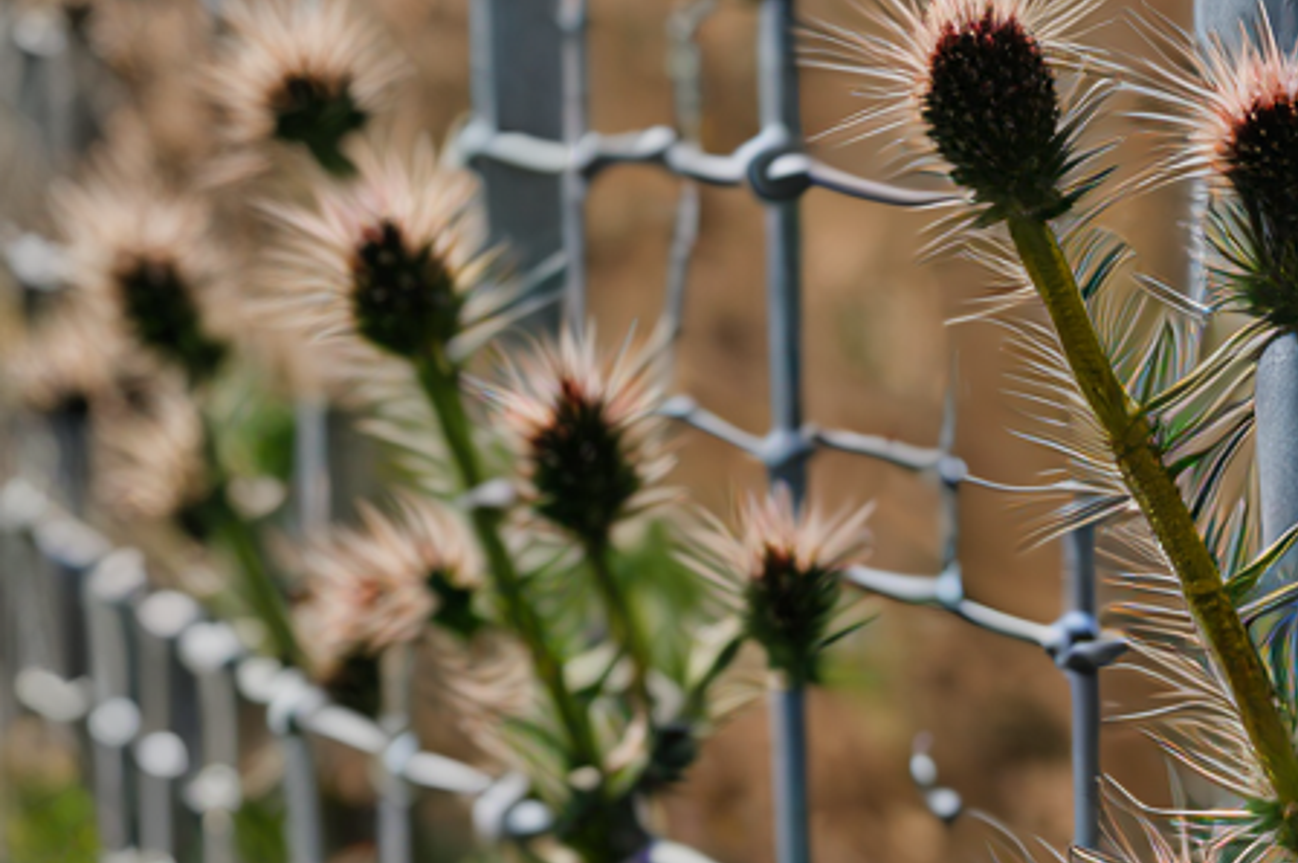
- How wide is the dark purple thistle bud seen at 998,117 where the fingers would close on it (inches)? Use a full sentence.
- The width of the dark purple thistle bud seen at 998,117 is 1.0in.
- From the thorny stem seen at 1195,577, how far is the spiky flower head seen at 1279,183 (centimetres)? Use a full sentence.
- distance from the thorny stem seen at 1195,577 to the spiky flower head seen at 1279,183 is roughly 8.1cm
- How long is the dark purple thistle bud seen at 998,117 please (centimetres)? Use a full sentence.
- From one end to the other, the dark purple thistle bud seen at 998,117 is roughly 4.0cm.
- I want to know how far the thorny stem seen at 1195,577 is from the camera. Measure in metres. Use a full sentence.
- The thorny stem seen at 1195,577 is at a depth of 0.487m.
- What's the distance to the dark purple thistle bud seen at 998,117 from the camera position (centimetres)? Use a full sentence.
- The camera sees the dark purple thistle bud seen at 998,117 at a depth of 47.8cm.
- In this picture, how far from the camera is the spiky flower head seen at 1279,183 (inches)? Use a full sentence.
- Along the camera's viewing axis, the spiky flower head seen at 1279,183 is 18.8in out.
